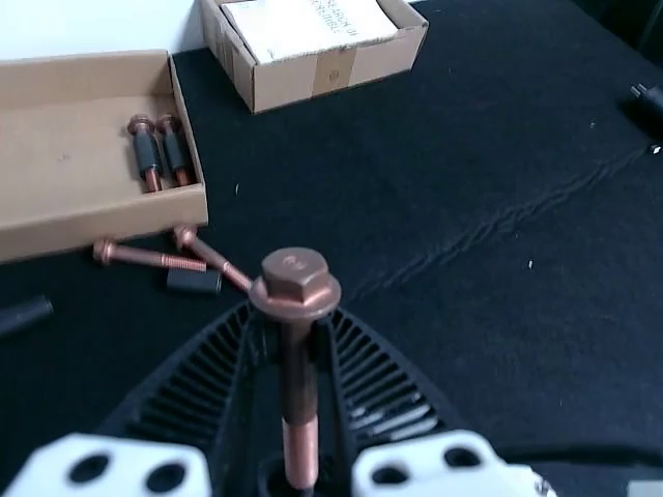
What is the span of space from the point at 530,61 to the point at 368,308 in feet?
1.21

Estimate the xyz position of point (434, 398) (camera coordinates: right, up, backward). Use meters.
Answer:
(0.020, -0.029, -0.089)

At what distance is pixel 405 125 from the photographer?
43.6 cm

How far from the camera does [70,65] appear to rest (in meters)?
0.35

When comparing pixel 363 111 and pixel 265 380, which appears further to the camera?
pixel 363 111

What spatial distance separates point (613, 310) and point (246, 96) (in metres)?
0.35

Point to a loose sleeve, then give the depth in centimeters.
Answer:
(194,282), 30.8 centimeters

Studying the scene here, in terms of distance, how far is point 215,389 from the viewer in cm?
9.5

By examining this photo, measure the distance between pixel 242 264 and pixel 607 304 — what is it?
278 millimetres

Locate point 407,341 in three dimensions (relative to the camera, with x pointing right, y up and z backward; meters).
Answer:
(0.052, -0.064, -0.321)

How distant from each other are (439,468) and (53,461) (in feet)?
0.19

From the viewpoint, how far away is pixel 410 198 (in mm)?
389

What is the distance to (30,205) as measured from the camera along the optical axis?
32.1 centimetres

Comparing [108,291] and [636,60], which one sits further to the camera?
[636,60]

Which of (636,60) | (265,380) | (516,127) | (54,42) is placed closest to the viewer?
(265,380)

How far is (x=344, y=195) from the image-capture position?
38.1 cm

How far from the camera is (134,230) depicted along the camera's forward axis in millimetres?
321

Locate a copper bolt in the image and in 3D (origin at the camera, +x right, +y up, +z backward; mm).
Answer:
[296,282], at (-8, -8, -111)

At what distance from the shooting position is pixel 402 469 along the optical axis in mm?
73
